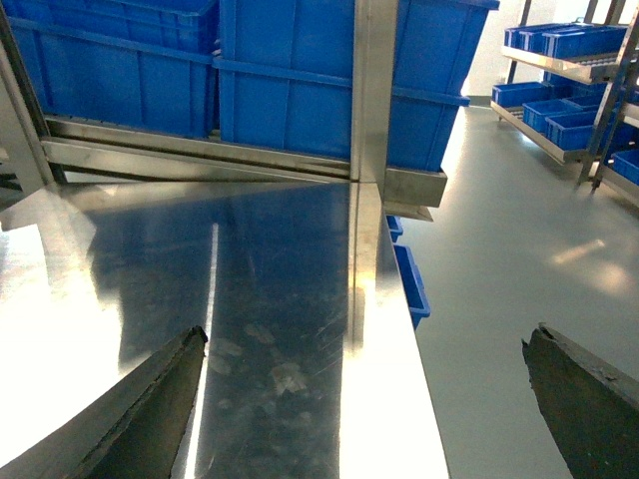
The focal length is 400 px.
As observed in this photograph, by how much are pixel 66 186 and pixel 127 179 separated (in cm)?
10.4

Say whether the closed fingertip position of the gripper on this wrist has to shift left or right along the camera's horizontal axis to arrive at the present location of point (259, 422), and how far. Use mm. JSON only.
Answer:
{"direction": "left", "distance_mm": 60}

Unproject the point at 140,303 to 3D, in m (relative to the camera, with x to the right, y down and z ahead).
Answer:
(-0.203, 0.061, 0.440)

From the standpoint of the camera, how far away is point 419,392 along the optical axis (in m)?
0.340

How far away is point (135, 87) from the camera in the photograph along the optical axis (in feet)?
2.642

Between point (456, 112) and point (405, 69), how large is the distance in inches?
4.93

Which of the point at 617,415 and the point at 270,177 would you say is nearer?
the point at 617,415

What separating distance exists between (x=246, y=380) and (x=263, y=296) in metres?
0.121

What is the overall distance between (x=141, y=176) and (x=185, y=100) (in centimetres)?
18.3

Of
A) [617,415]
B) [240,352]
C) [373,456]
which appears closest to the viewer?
[617,415]

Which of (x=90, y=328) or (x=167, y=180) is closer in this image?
(x=90, y=328)

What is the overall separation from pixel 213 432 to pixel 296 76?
62.2 centimetres

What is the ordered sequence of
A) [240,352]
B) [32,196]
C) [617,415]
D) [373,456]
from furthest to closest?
[32,196]
[240,352]
[373,456]
[617,415]

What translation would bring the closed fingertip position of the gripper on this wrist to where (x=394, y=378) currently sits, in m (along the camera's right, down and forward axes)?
(0.053, 0.092, 0.251)

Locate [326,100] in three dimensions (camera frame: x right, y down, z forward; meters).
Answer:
(0.004, -0.281, 0.755)

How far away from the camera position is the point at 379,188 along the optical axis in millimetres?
755

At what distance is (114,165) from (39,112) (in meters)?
0.153

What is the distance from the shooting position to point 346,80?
0.726 m

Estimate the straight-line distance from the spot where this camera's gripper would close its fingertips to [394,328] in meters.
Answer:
0.320

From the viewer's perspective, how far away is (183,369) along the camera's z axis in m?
0.091

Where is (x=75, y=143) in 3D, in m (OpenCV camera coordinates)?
(-0.465, -0.198, 0.745)

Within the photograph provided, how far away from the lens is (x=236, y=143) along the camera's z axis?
0.802m

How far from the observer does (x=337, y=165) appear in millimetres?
789

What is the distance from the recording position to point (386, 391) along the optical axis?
340mm

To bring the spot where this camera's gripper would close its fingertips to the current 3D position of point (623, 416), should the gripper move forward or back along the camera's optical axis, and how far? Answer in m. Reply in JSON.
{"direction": "back", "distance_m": 0.032}

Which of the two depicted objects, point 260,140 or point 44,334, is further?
point 260,140

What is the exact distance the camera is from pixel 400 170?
2.649ft
